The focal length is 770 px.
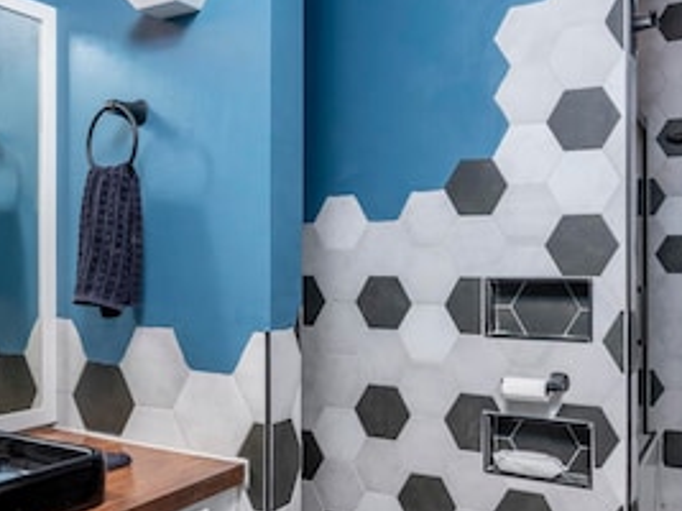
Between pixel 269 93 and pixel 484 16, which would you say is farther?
pixel 484 16

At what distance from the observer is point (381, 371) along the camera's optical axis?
2385 mm

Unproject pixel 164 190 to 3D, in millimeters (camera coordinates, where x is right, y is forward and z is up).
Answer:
(-386, 1632, 141)

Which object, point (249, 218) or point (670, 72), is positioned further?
point (670, 72)

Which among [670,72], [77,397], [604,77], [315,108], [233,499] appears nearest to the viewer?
[233,499]

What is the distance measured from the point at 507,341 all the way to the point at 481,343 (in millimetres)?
72

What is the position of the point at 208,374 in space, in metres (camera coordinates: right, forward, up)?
(-0.28, 1.56, -0.25)

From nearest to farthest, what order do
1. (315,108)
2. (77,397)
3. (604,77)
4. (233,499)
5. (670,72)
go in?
(233,499), (77,397), (604,77), (315,108), (670,72)

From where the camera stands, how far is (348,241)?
8.03 ft

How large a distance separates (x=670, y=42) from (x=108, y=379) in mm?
2998

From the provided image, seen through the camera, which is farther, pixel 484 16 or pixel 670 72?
pixel 670 72

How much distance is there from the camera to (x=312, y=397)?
8.13 feet

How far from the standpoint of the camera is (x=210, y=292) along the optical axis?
61.8 inches

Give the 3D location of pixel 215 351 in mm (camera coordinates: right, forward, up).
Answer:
(-262, 1556, -197)

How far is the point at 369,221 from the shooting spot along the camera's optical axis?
2419 millimetres

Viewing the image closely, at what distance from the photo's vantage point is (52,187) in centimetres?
176

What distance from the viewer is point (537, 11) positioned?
7.19 ft

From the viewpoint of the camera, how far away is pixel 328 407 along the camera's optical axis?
247 centimetres

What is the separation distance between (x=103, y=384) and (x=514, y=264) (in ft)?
3.86

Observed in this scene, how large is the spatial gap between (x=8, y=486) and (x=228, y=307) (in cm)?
61

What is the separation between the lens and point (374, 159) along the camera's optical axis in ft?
7.94

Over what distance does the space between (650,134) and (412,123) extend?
1694mm

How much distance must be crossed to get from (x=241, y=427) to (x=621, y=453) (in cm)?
109
